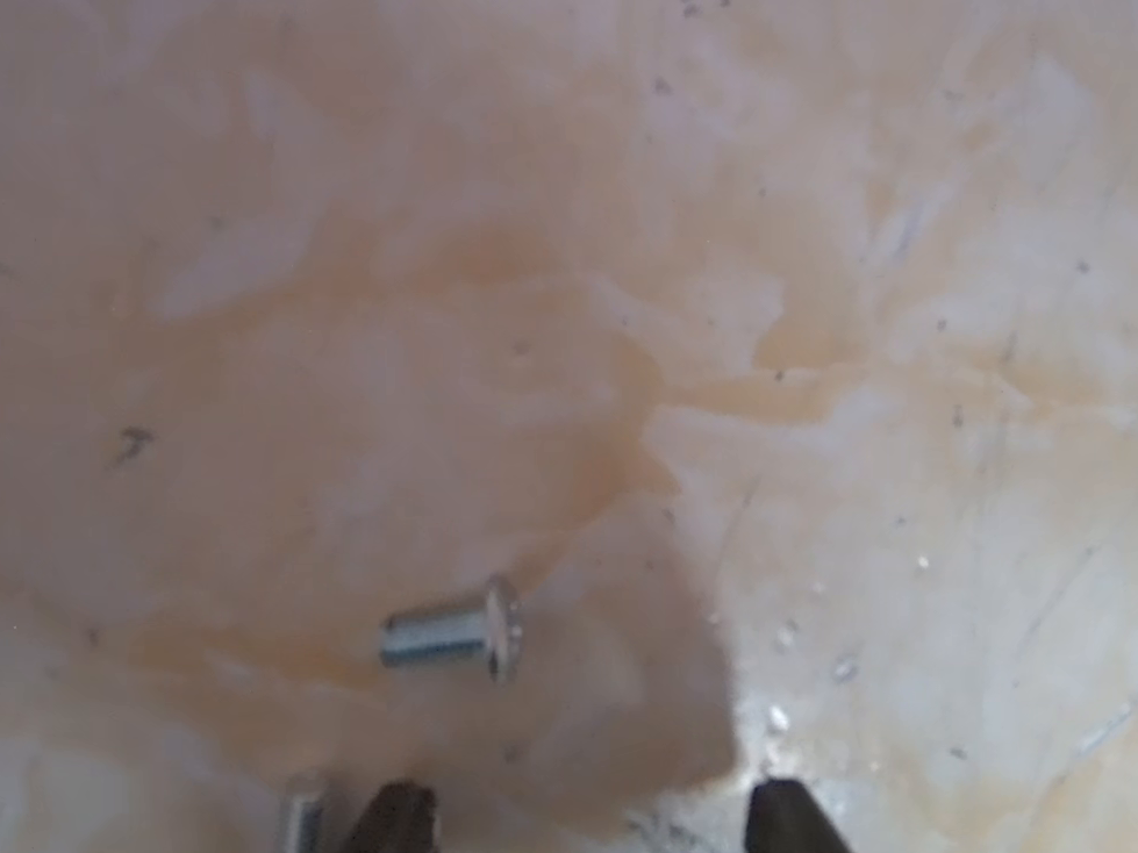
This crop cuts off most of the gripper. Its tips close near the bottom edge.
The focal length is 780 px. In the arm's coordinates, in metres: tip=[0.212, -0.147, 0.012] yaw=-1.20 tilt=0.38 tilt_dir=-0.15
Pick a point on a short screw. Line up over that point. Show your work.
Short screw: pixel (453, 642)
Where the gripper would land: (576, 796)
Error right in the image ≈ -0.014 m
Error up in the image ≈ 0.021 m
Image right, in the arm's axes = (cos(yaw), sin(yaw)) = (cos(-1.20), sin(-1.20)) = (0.362, -0.932)
Image up, in the arm's axes = (-sin(yaw), cos(yaw)) = (0.932, 0.362)
Move = error right × image right + error up × image up = -0.014 × (0.362, -0.932) + 0.021 × (0.932, 0.362) = (0.015, 0.021) m
Target = tip + move = (0.212, -0.147) + (0.015, 0.021) = (0.227, -0.126) m
Length of the move = √(0.015² + 0.021²) = 0.026 m
Already lined up (within 0.02 m)? 0.026 ≥ 0.02, so no
